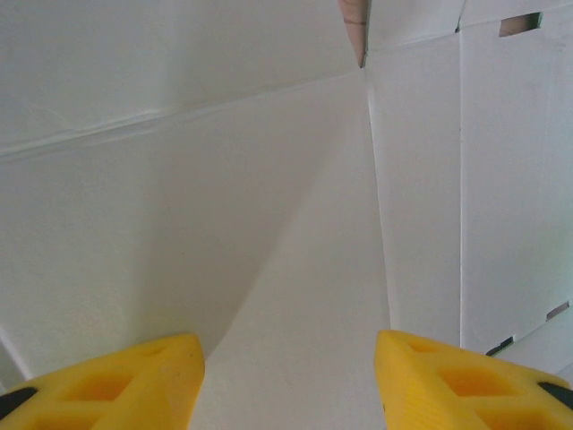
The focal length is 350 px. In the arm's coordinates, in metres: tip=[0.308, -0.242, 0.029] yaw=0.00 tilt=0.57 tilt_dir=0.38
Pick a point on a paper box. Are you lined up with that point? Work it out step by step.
Paper box: pixel (269, 179)
Going straight down, the gripper lands at: (272, 337)
Gap right in the image ≈ -0.001 m
Gap up in the image ≈ 0.045 m
Image right, in the arm's axes = (cos(yaw), sin(yaw)) = (cos(0.00), sin(0.00)) = (1.000, 0.000)
Image up, in the arm's axes = (-sin(yaw), cos(yaw)) = (0.000, 1.000)
Move = gap right * image right + gap up * image up = -0.001 * (1.000, 0.000) + 0.045 * (0.000, 1.000) = (-0.001, 0.045) m
Target = tip + move = (0.308, -0.242) + (-0.001, 0.045) = (0.307, -0.197) m
Length of the move = sqrt((-0.001)^2 + 0.045^2) = 0.045 m
Lined up (within 0.02 m)? 0.045 >= 0.02, so no
